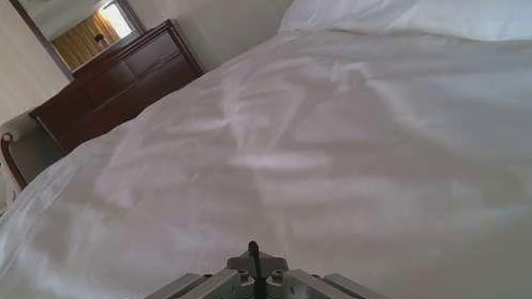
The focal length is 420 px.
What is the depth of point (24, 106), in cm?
329.4
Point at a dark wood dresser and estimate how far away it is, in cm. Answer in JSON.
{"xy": [128, 90], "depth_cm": 287.1}
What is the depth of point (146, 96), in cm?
289.2
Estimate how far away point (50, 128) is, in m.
2.920
